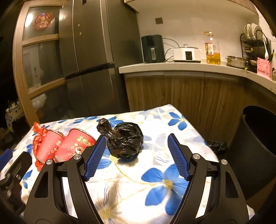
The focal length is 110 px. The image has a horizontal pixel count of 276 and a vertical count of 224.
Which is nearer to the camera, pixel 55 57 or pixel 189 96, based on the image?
pixel 189 96

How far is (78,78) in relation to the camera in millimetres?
852

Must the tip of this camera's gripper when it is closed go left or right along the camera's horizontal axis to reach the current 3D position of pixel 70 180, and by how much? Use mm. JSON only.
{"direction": "left", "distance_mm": 45}

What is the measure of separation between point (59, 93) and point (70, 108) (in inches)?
10.35

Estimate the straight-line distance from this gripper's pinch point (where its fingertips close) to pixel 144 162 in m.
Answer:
0.089

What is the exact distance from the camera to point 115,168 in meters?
0.173

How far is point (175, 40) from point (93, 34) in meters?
0.872

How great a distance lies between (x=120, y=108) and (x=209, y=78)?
2.352ft

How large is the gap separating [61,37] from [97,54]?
0.662m

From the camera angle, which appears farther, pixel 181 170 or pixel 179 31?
pixel 179 31

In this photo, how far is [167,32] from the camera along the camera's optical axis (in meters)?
0.934

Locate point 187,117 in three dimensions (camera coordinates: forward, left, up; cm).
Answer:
(74.8, -38.9, -6.2)

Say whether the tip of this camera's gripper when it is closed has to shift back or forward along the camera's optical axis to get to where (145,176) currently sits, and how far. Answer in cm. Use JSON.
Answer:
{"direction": "forward", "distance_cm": 2.4}

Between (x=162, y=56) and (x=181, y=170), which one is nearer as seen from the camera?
(x=181, y=170)

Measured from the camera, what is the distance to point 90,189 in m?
0.128

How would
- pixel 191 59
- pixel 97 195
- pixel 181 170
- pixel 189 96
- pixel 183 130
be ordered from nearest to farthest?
pixel 181 170, pixel 97 195, pixel 183 130, pixel 189 96, pixel 191 59

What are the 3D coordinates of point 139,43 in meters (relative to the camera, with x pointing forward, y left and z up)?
(1.077, -0.029, 0.788)

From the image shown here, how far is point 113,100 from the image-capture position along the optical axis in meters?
0.798

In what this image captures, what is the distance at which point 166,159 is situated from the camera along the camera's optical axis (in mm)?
190

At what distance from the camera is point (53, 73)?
0.917 meters

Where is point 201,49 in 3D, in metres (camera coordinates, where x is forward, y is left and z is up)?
(0.864, -0.723, 0.679)

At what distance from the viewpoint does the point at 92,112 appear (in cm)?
97.6

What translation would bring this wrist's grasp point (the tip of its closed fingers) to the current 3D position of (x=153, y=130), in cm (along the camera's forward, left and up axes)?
(16.8, -4.6, -2.4)

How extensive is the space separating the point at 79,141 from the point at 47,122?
1162 mm

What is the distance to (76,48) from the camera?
0.707 meters

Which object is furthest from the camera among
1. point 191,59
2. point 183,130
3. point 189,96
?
point 191,59

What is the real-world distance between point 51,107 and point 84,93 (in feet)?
1.722
